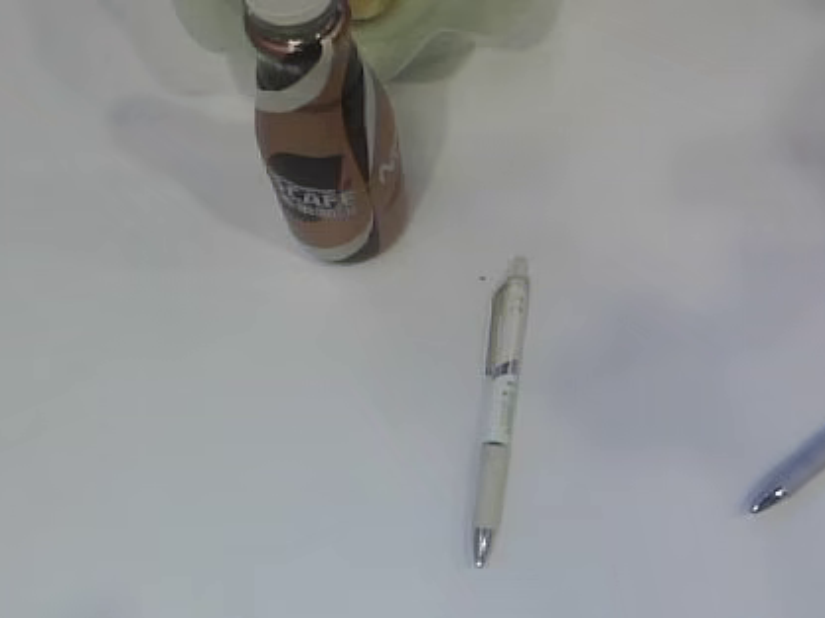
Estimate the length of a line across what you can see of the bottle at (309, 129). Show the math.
Physical size ≈ 5.6 cm
Edges: (257, 137), (394, 117)
Size in pixels = √((394 − 257)² + (137 − 117)²) = 138 px
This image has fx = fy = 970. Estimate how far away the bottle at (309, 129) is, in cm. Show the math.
Distance = focal length × physical size / size in pixels = 970 × 5.6 / 138 = 39.4 cm
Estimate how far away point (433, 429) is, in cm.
43.5
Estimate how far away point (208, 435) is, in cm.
43.5
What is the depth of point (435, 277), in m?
0.46
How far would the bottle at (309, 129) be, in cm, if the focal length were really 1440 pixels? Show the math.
Distance = focal length × physical size / size in pixels = 1440 × 5.6 / 138 = 58.4 cm
